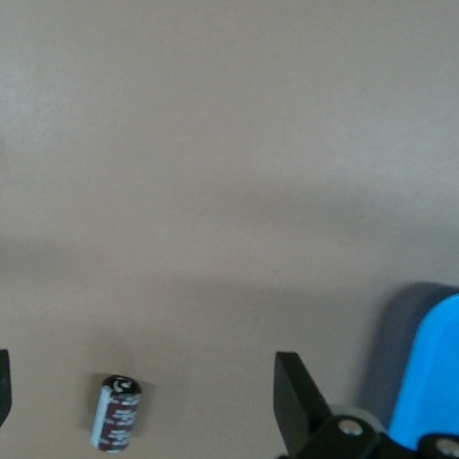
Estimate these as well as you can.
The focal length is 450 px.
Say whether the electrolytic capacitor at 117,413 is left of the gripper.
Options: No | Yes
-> Yes
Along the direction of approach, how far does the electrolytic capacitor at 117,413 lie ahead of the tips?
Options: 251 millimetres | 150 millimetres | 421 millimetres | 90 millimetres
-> 150 millimetres
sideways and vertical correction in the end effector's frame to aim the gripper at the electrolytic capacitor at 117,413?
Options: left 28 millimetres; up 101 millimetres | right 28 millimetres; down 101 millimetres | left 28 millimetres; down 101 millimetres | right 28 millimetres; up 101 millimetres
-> left 28 millimetres; down 101 millimetres
